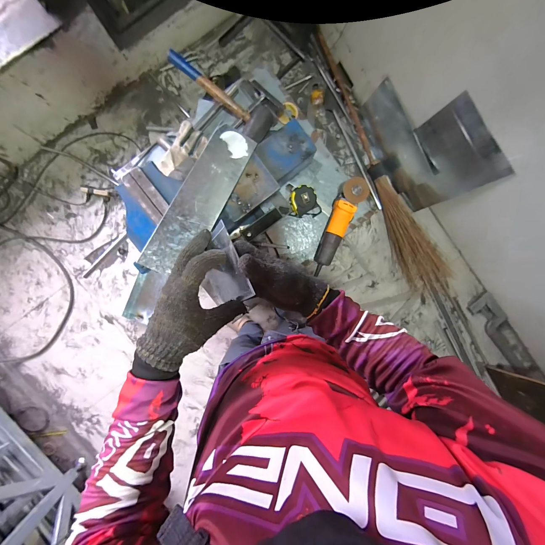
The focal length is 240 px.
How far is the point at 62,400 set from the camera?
1.287m

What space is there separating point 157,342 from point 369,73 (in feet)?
4.756

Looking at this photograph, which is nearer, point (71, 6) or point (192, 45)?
point (71, 6)

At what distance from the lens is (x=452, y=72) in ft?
2.824

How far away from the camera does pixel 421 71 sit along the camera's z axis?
94.9 cm

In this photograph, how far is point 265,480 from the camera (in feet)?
0.704

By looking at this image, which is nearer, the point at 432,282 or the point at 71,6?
the point at 71,6

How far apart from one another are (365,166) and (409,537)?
142.1cm

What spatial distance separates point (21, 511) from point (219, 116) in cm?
184.7

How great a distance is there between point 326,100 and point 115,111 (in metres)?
1.082

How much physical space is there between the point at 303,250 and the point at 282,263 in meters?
0.462

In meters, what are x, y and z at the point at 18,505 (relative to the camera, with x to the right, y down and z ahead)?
(-1.125, 1.034, 1.064)

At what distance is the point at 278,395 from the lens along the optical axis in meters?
0.305

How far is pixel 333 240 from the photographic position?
0.749 meters

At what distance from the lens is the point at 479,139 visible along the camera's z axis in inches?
36.06

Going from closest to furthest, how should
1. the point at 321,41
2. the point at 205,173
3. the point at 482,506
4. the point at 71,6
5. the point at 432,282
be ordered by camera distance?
1. the point at 482,506
2. the point at 205,173
3. the point at 71,6
4. the point at 321,41
5. the point at 432,282

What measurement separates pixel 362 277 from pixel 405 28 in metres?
1.065

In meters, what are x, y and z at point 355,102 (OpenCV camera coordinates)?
(0.444, -0.906, 1.277)

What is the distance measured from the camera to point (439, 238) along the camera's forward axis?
4.588 feet

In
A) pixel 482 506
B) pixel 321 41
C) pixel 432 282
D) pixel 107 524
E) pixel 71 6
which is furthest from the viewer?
pixel 432 282

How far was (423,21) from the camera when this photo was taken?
86.4 centimetres

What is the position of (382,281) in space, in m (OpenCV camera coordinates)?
(0.629, 0.052, 1.372)
